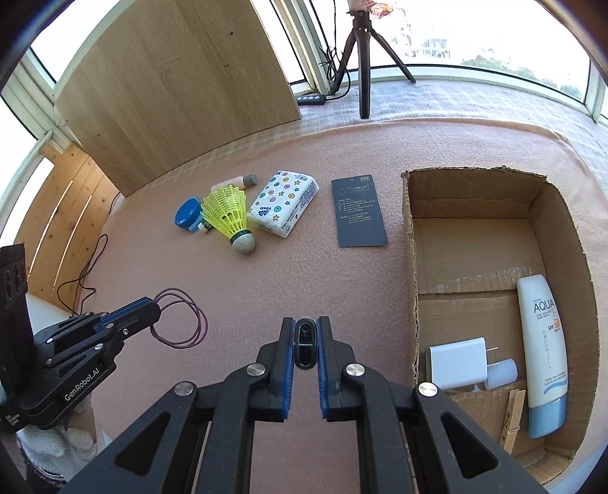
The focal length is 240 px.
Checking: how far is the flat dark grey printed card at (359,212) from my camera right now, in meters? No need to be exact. 0.24 m
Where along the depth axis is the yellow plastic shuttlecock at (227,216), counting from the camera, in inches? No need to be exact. 10 in
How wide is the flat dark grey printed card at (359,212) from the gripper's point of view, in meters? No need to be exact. 0.05 m
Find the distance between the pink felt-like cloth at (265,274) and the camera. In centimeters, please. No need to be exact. 25 cm
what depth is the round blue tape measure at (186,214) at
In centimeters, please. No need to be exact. 31 cm
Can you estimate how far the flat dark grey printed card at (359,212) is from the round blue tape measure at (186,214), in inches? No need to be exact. 10 in
